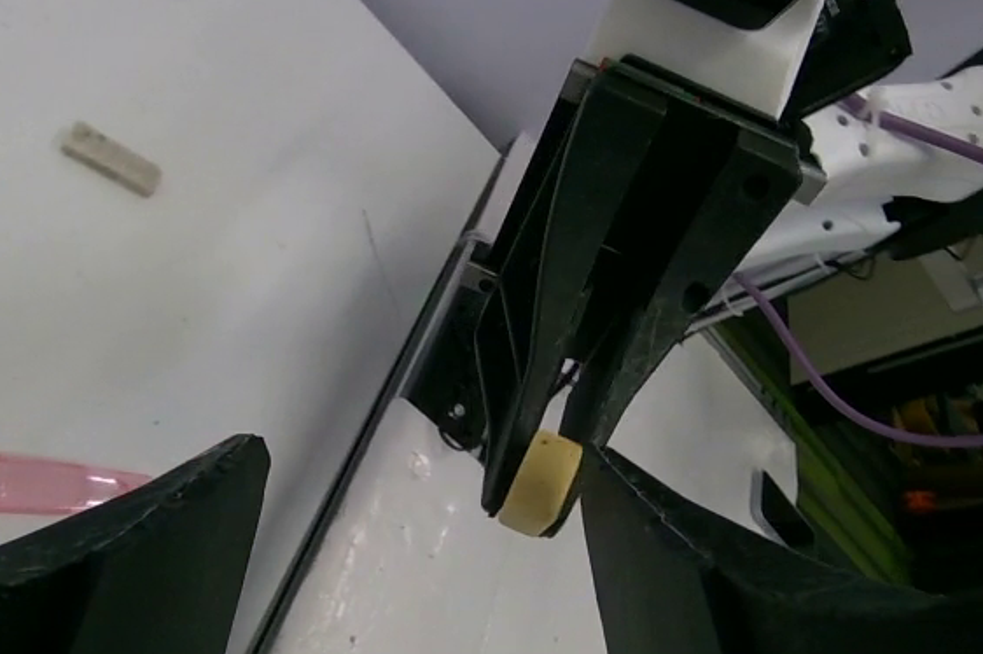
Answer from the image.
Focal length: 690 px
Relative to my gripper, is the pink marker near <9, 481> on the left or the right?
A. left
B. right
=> A
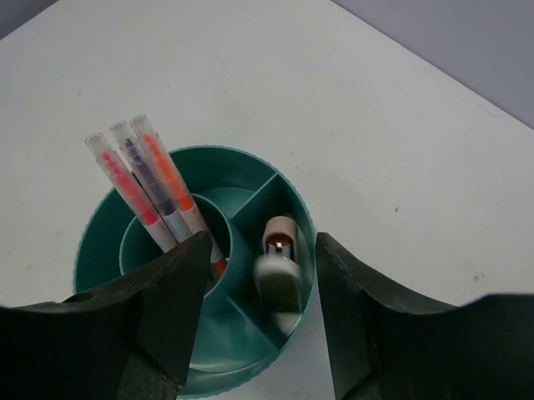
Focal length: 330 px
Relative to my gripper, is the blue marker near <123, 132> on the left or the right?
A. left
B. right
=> A
